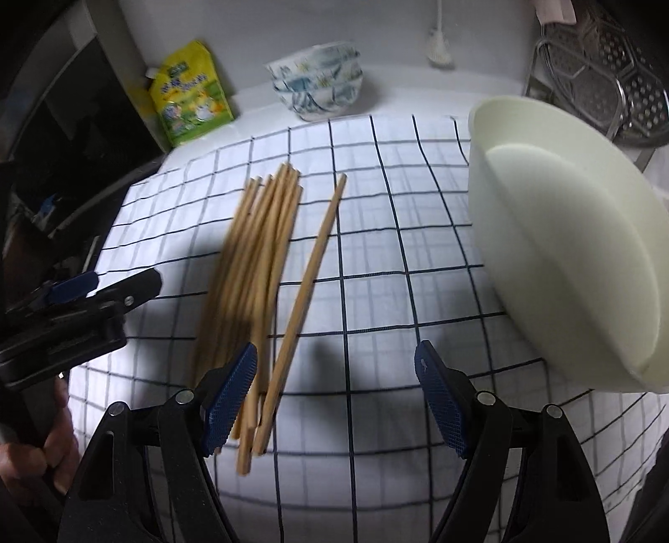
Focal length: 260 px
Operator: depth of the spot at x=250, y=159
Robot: ~25.9 cm
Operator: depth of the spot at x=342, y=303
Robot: ~17.4 cm
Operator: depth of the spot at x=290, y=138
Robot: ~25.6 cm
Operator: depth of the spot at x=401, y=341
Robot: ~15.7 cm
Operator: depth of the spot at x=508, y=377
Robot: ~13.4 cm
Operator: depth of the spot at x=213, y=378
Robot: ~8.4 cm
